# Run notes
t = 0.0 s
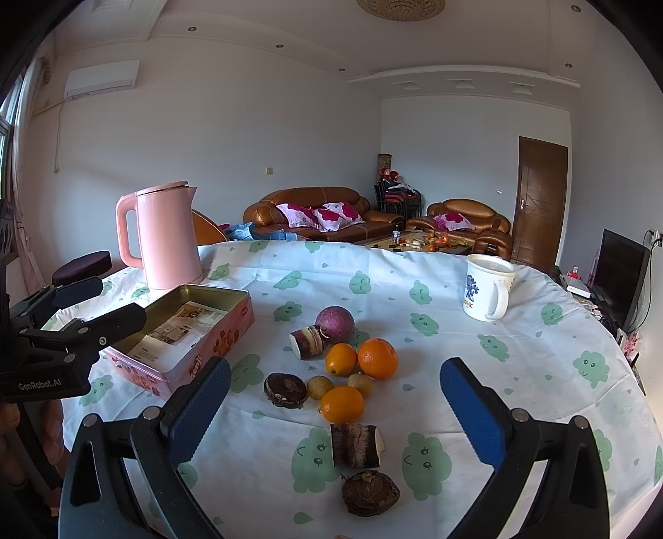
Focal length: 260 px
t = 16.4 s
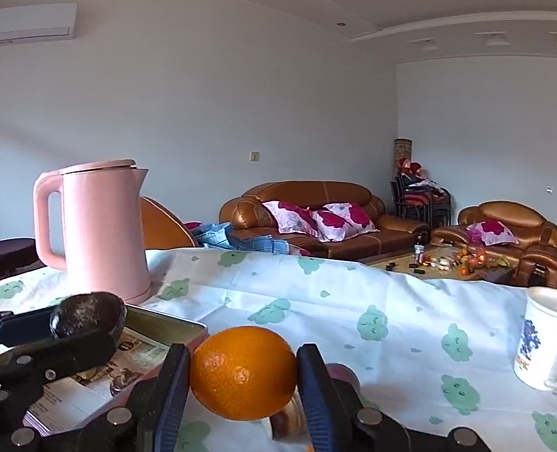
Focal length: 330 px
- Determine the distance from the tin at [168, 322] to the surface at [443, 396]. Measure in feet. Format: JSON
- {"estimate_ft": 1.0}
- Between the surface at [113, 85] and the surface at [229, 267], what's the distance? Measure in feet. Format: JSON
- {"estimate_ft": 8.0}
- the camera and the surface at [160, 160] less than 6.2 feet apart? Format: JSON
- {"estimate": false}
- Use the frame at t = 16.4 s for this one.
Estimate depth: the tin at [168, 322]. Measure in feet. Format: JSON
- {"estimate_ft": 1.1}
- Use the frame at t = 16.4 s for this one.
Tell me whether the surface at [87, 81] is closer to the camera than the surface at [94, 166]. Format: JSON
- {"estimate": false}
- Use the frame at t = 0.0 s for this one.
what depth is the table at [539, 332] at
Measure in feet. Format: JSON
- {"estimate_ft": 1.0}
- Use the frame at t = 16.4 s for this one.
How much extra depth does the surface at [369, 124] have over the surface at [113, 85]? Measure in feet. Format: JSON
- {"estimate_ft": 6.3}
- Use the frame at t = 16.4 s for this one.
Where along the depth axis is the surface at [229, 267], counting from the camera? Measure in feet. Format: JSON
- {"estimate_ft": 1.8}
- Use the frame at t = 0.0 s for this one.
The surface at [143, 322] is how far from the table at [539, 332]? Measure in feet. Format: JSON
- {"estimate_ft": 1.6}
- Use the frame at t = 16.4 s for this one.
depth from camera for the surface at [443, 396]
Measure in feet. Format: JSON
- {"estimate_ft": 0.9}
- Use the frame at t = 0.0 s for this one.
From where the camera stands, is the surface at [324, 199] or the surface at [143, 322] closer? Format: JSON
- {"estimate": "surface at [143, 322]"}
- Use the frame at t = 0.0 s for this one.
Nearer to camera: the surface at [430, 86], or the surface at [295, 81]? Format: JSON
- {"estimate": "surface at [295, 81]"}
